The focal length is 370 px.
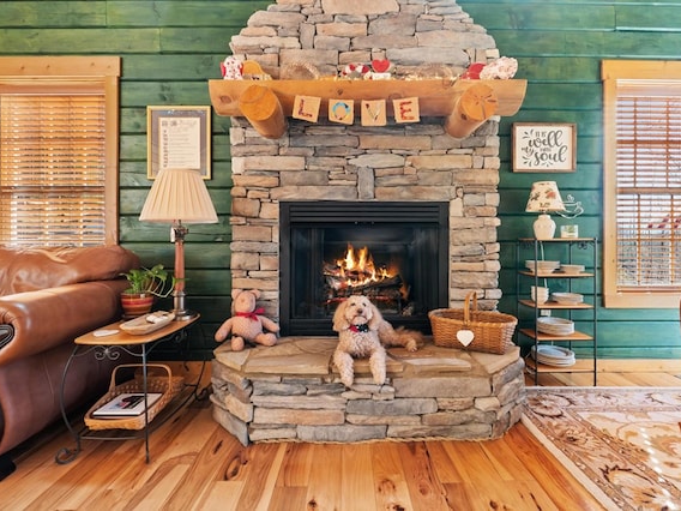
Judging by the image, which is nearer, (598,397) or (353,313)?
(353,313)

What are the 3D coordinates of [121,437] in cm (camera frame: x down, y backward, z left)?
(85, -175, 102)

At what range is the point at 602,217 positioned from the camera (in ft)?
8.46

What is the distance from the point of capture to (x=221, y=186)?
8.34ft

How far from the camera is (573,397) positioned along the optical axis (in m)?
2.16

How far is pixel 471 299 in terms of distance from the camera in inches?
86.6

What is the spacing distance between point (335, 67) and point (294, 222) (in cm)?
96

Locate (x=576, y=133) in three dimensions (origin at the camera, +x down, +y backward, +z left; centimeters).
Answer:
(-85, -256, -164)

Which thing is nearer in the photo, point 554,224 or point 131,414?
point 131,414

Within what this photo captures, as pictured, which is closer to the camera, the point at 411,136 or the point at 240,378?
the point at 240,378

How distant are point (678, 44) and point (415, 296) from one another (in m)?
2.61

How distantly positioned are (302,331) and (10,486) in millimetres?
1383

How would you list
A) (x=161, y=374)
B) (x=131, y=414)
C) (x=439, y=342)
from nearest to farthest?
(x=131, y=414), (x=439, y=342), (x=161, y=374)

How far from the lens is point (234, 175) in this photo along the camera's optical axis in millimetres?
2210

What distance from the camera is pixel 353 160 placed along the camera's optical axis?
7.28 feet

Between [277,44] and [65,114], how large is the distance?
162cm

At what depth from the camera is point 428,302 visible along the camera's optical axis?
2288mm

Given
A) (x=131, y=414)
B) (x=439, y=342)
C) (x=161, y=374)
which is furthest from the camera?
(x=161, y=374)

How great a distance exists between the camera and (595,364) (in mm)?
2301

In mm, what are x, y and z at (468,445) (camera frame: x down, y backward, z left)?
(875, -1702, -589)

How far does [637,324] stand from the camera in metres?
2.62

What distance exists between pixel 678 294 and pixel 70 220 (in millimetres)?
4328

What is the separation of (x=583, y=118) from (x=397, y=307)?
187 cm
